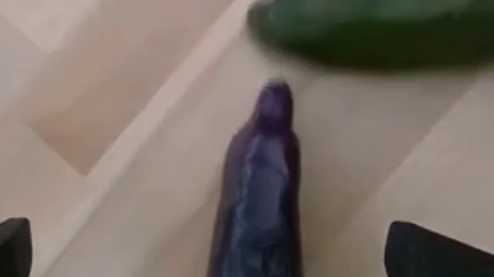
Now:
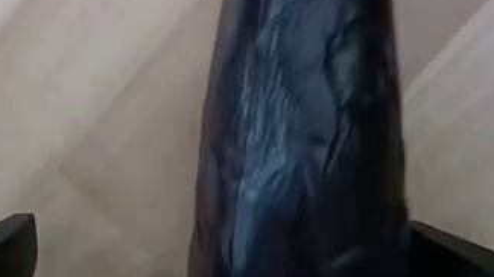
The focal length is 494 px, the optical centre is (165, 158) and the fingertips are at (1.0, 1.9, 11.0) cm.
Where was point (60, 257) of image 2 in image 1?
out of view
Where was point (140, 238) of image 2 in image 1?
out of view
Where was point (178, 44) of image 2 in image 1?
[192, 229]
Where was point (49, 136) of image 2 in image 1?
out of view
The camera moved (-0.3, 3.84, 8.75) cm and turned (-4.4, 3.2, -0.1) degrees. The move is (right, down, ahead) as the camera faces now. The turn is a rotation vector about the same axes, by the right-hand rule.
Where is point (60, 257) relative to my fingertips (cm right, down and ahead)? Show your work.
In image 1: out of view, so can't triangulate
Depth by eye ≈ 11.6 cm
Right of the camera = (x − centre x) × depth / focal length = (60 − 165) × 11.6 / 494 = -2.5 cm
Down from the camera = (y − centre y) × depth / focal length = (257 − 158) × 11.6 / 494 = 2.3 cm
From the fingertips = (right, down, depth) − fingertips = (-2.5, 2.3, 11.6) − (1.0, 1.9, 11.0) = (-3.5, 0.4, 0.6) cm
Between the fingers? maybe
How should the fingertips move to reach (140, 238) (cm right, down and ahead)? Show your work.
In image 1: out of view, so can't triangulate
Depth by eye ≈ 11.4 cm
Right of the camera = (x − centre x) × depth / focal length = (140 − 165) × 11.4 / 494 = -0.6 cm
Down from the camera = (y − centre y) × depth / focal length = (238 − 158) × 11.4 / 494 = 1.8 cm
From the fingertips = (right, down, depth) − fingertips = (-0.6, 1.8, 11.4) − (1.0, 1.9, 11.0) = (-1.6, -0.1, 0.4) cm
Between the fingers? yes
